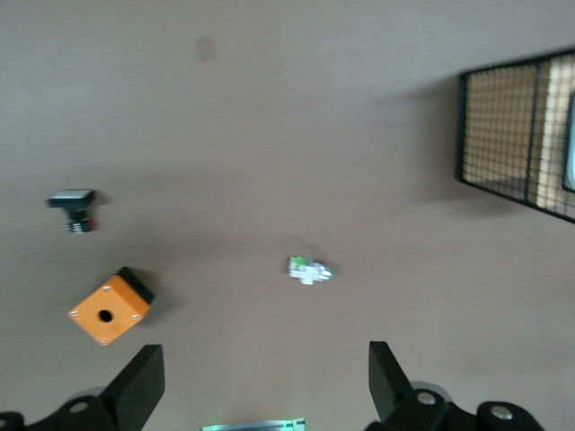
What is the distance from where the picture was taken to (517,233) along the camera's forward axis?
22.14 inches

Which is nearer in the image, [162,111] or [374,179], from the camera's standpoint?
[162,111]

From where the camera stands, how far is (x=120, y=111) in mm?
472

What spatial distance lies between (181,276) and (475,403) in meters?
0.61

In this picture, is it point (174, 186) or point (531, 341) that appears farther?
point (531, 341)

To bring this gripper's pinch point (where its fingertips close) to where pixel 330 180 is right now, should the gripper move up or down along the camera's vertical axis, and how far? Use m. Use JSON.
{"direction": "up", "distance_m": 0.119}

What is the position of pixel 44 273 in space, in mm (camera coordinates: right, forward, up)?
(-383, 538, -84)

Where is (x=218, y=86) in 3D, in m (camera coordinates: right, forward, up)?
(-0.097, 0.470, 0.180)

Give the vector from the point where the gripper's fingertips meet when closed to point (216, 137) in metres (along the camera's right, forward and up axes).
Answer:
(-0.094, 0.325, 0.177)

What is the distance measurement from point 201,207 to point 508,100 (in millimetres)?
437

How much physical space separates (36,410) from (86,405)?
702 mm

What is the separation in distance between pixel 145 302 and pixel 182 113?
0.940ft

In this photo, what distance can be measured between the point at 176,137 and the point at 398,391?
45.4 cm

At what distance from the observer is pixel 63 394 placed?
608 millimetres

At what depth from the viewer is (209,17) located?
443 mm

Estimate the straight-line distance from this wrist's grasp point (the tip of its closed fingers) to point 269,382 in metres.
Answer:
0.52

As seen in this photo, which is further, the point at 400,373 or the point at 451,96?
the point at 451,96

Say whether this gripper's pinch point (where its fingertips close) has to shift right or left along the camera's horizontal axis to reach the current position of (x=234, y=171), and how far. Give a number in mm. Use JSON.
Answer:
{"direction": "left", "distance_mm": 70}

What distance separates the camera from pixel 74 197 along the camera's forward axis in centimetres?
47.8

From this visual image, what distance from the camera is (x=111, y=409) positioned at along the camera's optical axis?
110 mm

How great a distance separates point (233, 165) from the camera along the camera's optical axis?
50.3 cm

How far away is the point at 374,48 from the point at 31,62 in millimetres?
449

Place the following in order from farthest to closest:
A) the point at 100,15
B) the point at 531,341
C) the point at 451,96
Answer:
the point at 531,341 → the point at 451,96 → the point at 100,15

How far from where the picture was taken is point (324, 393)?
0.64 metres

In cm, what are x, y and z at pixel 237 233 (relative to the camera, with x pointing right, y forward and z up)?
(-8.1, 53.5, -2.1)

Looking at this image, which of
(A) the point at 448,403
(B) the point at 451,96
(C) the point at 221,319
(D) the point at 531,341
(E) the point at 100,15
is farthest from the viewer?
(D) the point at 531,341

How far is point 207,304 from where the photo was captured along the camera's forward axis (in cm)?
57.0
